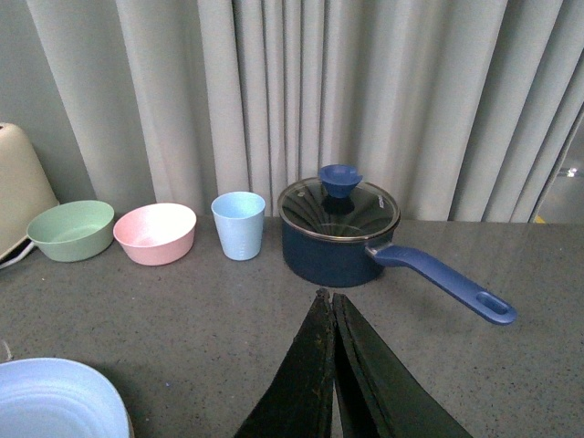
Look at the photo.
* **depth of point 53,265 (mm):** 523
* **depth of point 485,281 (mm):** 512
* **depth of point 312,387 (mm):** 65
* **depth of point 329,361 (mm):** 72
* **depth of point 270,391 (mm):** 65
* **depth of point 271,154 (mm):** 569
